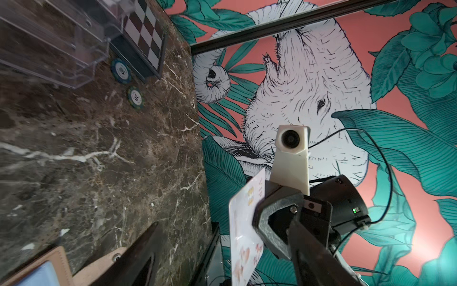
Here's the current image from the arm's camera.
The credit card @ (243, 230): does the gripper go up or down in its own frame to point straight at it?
Down
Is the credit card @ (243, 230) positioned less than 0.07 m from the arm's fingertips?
Yes
